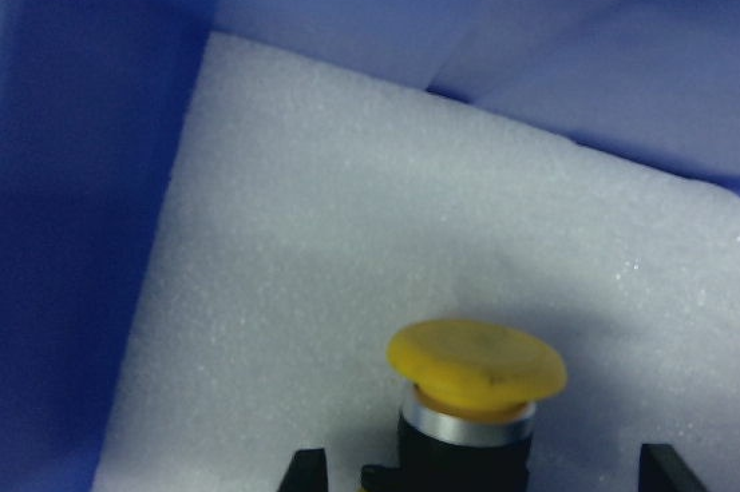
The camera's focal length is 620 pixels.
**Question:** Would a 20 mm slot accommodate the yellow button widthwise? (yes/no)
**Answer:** no

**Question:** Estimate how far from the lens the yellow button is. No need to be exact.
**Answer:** 125 mm

